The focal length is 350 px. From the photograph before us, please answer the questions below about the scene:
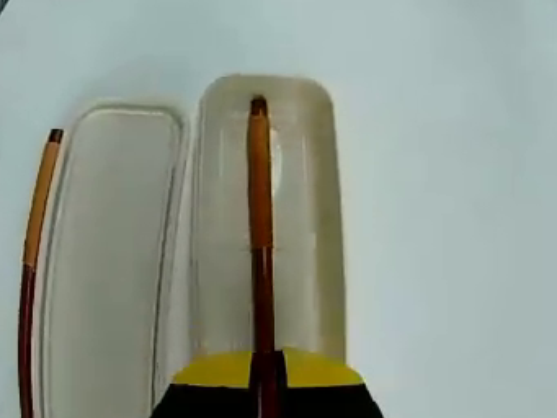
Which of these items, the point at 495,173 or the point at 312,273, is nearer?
the point at 312,273

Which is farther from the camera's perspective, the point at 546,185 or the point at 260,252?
the point at 546,185

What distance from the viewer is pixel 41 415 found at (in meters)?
0.105

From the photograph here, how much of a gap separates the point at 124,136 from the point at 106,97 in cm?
2.5

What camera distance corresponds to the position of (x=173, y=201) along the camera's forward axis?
0.448 feet

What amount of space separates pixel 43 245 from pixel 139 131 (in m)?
0.067

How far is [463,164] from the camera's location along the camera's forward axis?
0.538ft

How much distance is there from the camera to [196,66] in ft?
0.504

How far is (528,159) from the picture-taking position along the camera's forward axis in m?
0.175

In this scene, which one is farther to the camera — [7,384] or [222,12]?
[222,12]

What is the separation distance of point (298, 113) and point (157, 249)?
3.17 inches

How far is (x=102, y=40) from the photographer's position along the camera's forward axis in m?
0.150

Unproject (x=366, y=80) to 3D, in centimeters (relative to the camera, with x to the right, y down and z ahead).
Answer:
(4.6, -6.6, 16.6)

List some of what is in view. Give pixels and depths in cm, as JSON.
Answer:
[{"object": "table", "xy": [438, 110], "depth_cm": 17.0}, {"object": "tray", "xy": [314, 224], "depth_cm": 13.6}, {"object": "chopstick", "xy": [258, 257], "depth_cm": 12.9}, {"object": "lid", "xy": [103, 273], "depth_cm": 12.5}]

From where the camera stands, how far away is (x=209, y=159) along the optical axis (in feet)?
0.460

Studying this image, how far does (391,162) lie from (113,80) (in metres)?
0.139

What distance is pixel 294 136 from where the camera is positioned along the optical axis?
0.464ft

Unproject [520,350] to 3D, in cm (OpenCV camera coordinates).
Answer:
(13.4, 7.8, 14.5)
